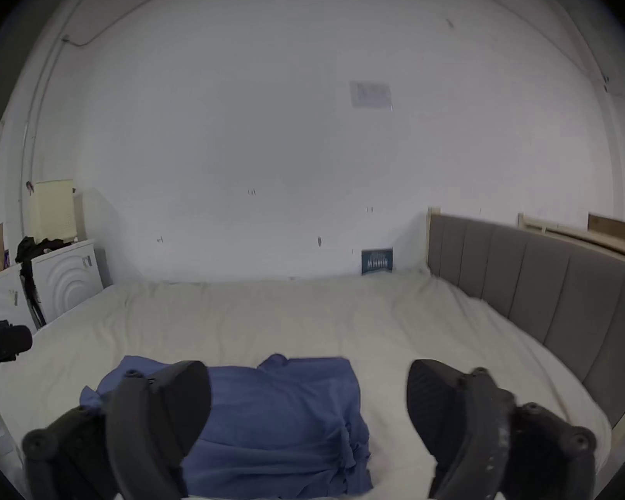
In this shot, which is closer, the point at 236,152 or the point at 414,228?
the point at 236,152

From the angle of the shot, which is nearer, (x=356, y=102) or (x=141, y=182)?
(x=356, y=102)

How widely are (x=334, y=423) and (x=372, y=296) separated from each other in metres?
0.58

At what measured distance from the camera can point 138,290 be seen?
3.222ft

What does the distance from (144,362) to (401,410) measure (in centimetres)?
64.6

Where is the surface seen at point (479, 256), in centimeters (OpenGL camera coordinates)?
(58.6, -1.4, -62.8)

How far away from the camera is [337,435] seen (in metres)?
0.27

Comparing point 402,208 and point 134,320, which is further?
point 402,208

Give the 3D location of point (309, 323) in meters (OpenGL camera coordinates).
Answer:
(-0.009, -0.233, -0.666)

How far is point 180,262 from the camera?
46.65 inches

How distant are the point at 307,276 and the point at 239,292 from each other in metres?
0.39

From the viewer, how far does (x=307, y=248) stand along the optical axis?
1164 mm

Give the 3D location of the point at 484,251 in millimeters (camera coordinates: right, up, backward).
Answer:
(586, 4, -601)

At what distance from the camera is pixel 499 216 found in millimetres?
1104

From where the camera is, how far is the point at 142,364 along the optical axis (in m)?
0.42

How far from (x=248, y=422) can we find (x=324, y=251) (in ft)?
3.04

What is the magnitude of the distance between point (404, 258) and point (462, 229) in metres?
0.45

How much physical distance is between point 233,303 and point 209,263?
0.46 m

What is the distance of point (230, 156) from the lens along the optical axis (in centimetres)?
106.7

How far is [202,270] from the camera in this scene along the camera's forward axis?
119.1 centimetres

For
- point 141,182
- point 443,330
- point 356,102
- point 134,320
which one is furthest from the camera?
point 141,182

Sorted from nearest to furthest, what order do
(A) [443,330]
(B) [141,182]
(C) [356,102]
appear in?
(A) [443,330] → (C) [356,102] → (B) [141,182]

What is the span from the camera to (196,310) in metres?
0.78
